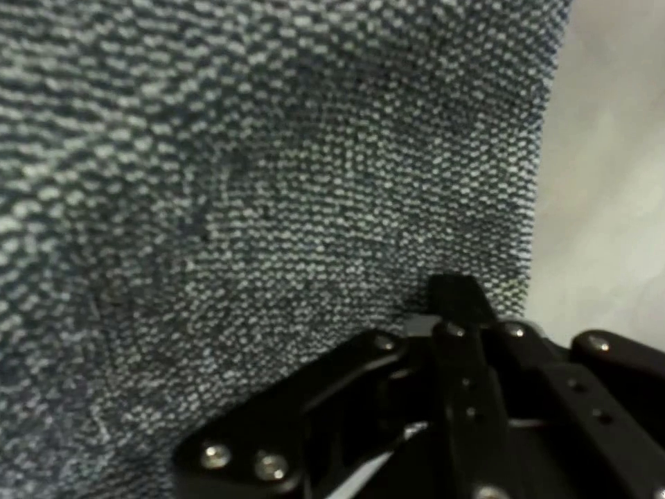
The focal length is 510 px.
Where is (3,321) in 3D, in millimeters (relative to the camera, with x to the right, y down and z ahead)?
(-58, 13, 94)

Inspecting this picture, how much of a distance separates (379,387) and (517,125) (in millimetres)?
87

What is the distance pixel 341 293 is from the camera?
5.80 inches

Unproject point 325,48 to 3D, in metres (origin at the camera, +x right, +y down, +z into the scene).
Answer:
(-0.001, -0.042, 0.107)

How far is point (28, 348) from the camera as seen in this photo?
0.10 metres

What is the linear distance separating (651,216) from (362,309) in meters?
0.20

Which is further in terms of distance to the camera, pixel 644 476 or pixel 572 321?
pixel 572 321

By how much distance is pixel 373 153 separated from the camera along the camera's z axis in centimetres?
13.3

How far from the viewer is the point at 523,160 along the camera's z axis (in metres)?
0.15

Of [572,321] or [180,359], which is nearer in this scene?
[180,359]

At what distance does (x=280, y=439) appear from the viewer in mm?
91

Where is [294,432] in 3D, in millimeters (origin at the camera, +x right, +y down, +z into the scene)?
(-7, 33, 92)

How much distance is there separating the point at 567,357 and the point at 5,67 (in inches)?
4.91

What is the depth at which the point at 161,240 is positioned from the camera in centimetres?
10.8

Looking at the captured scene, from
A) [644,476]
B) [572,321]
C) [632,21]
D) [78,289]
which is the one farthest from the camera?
[572,321]

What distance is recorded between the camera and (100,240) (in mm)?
99

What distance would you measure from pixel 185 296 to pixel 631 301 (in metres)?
0.28

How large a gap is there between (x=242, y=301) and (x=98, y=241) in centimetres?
3.9

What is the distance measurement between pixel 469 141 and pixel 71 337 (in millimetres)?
111

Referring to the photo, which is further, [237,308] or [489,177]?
[489,177]

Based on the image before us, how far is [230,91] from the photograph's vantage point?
100mm

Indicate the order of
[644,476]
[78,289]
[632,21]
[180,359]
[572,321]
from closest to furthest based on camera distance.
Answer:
[644,476]
[78,289]
[180,359]
[632,21]
[572,321]

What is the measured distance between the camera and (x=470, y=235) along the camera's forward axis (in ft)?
0.53
